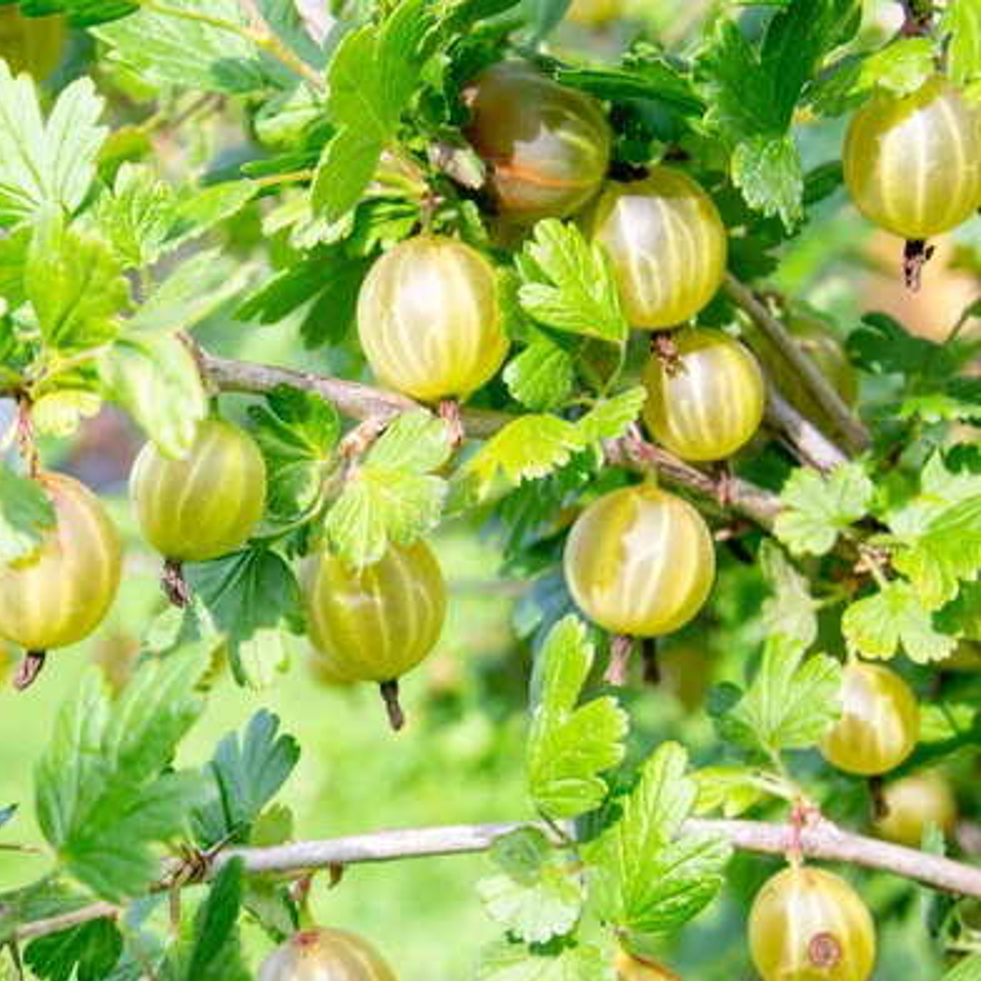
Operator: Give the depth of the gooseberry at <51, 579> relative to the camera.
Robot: 28.3cm
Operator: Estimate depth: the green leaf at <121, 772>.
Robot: 26.9cm
